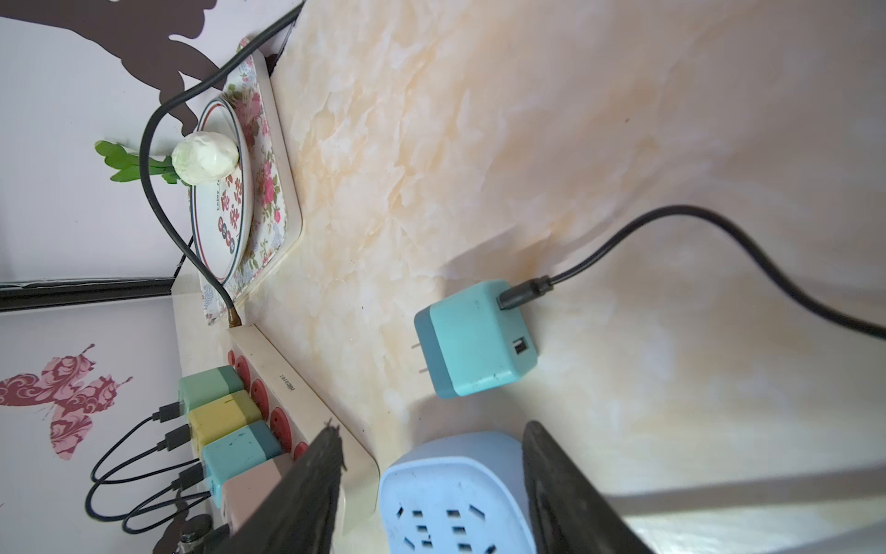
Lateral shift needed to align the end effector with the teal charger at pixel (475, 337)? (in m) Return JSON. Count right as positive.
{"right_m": 0.018}

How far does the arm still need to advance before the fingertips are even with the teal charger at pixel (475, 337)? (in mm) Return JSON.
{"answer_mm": 45}

